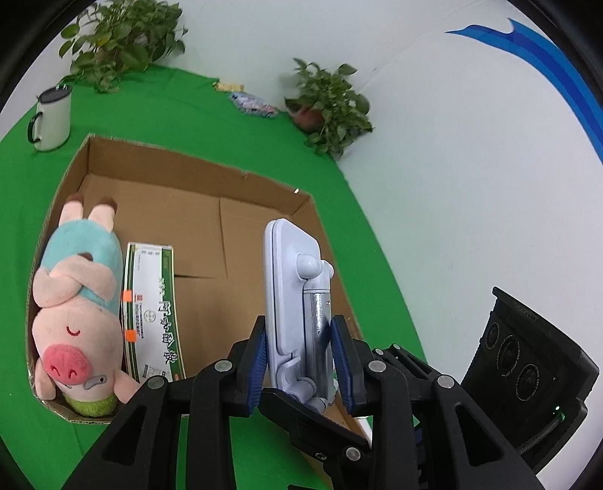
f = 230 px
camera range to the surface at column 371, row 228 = 92 cm
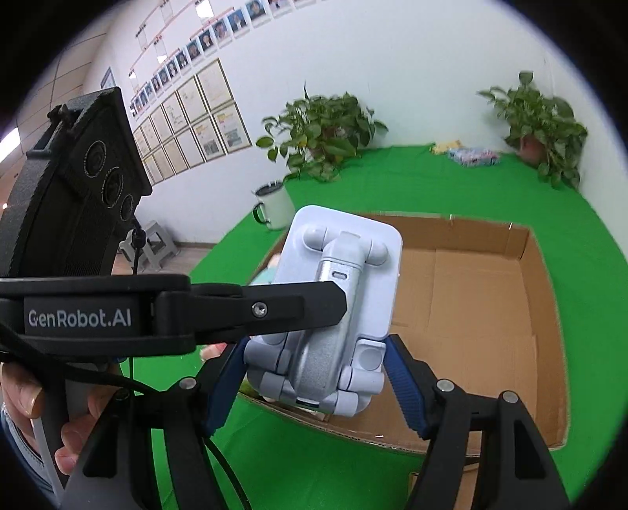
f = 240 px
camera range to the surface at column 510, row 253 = 32 cm
